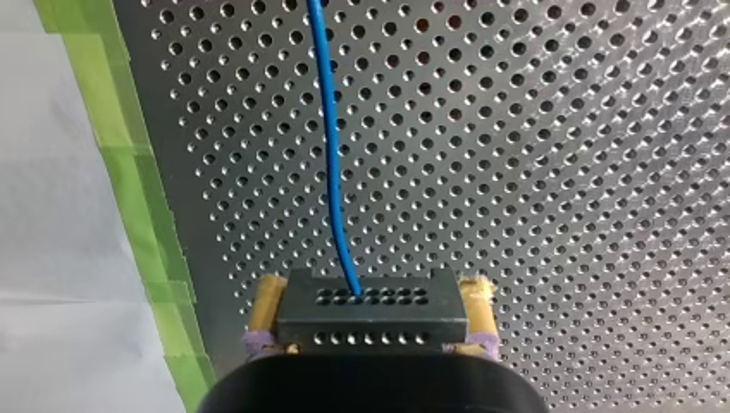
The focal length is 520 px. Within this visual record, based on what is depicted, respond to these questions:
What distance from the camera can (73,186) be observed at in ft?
1.330

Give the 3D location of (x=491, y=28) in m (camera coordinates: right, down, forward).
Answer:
(0.077, -0.120, 0.324)

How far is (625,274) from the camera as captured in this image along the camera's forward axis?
42.2 centimetres

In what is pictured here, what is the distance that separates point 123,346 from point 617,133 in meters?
0.467

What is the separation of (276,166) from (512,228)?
0.616 ft

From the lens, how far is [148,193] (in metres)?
0.402

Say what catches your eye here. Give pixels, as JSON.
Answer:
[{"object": "blue cable", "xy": [333, 147]}, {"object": "black connector", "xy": [371, 319]}]

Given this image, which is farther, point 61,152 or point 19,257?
point 19,257

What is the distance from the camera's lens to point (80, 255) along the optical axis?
0.444 metres

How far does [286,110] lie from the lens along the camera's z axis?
1.178 ft

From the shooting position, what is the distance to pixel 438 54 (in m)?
0.334

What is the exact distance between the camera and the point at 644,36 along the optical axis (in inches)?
12.71

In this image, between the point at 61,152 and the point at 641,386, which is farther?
the point at 641,386

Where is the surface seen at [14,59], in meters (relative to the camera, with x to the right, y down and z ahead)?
(-0.239, -0.110, 0.352)

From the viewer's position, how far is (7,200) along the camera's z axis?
422 mm

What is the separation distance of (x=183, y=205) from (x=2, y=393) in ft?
1.175

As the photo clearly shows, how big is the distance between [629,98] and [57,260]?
46.8cm

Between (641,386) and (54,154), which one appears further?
(641,386)
